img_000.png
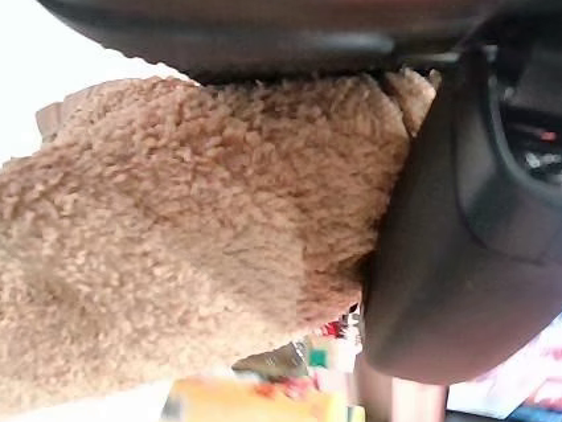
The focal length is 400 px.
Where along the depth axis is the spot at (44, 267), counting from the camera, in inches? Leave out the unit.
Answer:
3.6
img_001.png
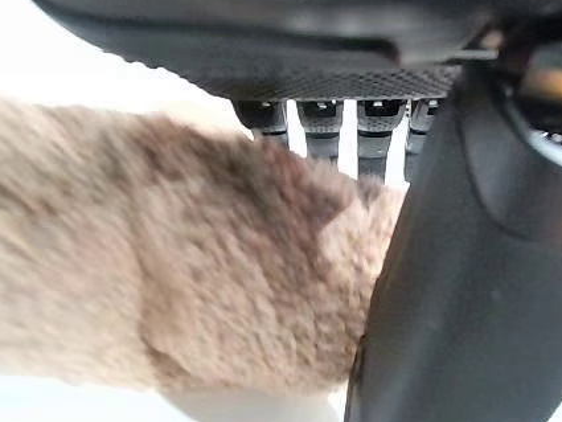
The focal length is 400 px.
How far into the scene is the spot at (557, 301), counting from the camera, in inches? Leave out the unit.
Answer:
2.2
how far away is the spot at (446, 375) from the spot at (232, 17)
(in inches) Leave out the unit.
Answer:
2.7
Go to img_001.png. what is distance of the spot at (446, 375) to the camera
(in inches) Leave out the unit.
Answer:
2.7
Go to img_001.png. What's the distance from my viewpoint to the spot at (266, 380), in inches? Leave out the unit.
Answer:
3.9
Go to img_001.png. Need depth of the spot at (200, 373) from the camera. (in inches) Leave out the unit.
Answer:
3.9
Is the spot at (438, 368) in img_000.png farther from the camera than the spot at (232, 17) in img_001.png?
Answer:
yes
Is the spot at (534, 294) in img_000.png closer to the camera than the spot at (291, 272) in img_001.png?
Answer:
yes
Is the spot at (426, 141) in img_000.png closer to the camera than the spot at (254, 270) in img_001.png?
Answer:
yes
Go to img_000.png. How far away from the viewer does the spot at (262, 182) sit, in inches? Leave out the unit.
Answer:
2.7
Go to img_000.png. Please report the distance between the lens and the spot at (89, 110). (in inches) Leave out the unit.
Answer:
3.4
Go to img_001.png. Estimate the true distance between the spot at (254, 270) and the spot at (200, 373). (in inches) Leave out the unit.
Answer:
1.2
